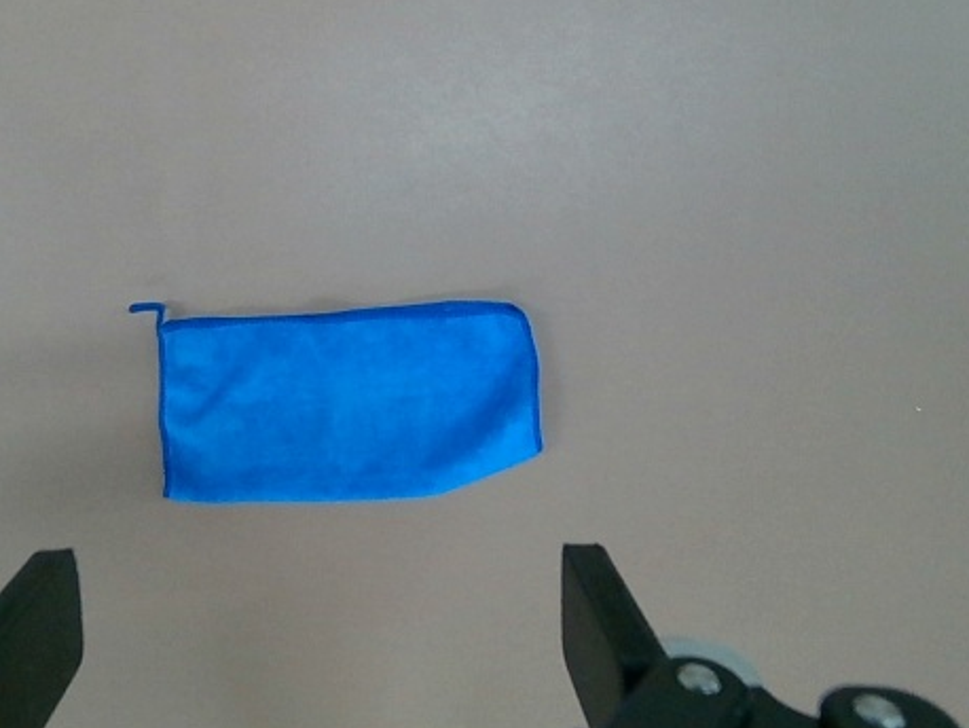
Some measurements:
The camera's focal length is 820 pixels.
Operator: how long is the blue cloth
Robot: 0.298 m
Operator: I'm curious how wide the blue cloth is.
Robot: 0.149 m
